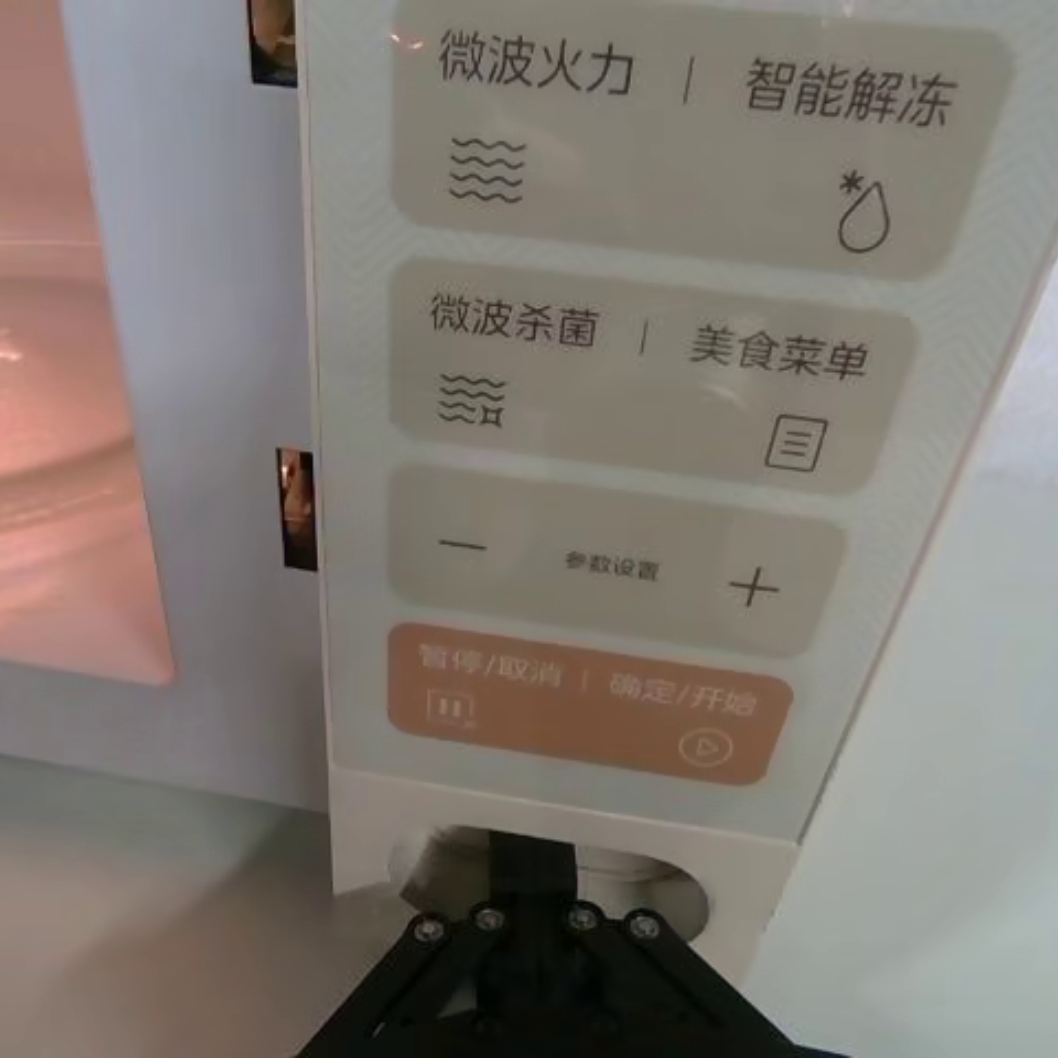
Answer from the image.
Length of the orange rectangular button, in inches? Roughly is fine.

2 inches

what depth is the orange rectangular button at
(1) 5 inches
(2) 16 inches
(3) 9 inches
(4) 27 inches

(1)

